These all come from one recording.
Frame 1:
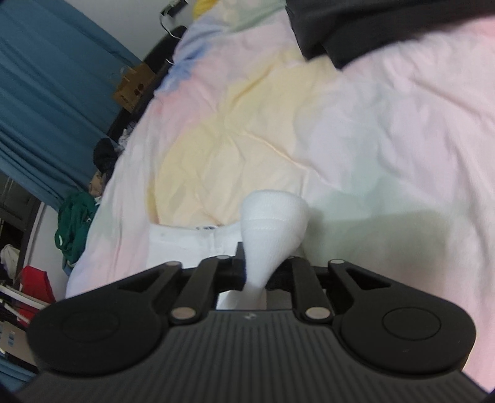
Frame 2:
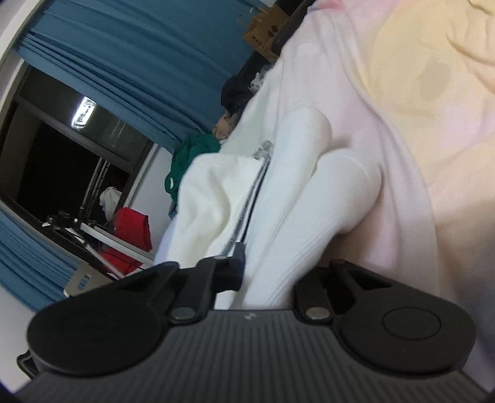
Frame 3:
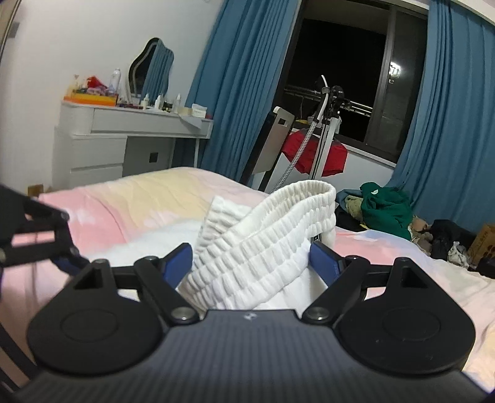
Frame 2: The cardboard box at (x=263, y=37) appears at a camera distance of 1.193m.
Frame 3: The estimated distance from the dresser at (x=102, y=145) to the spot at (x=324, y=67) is 1.919m.
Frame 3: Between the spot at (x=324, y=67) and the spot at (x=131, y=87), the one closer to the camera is the spot at (x=131, y=87).
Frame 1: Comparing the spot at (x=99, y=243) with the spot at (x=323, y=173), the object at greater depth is the spot at (x=99, y=243).
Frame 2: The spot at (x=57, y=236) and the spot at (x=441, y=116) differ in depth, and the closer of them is the spot at (x=441, y=116).
